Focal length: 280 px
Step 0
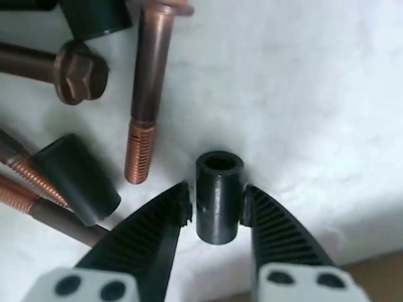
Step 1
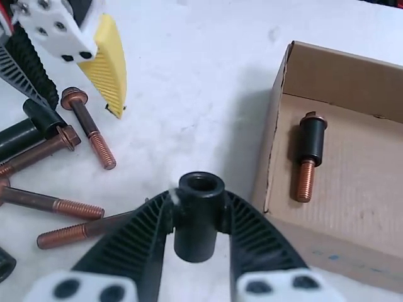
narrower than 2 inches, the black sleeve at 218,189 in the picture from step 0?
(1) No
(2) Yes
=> 2
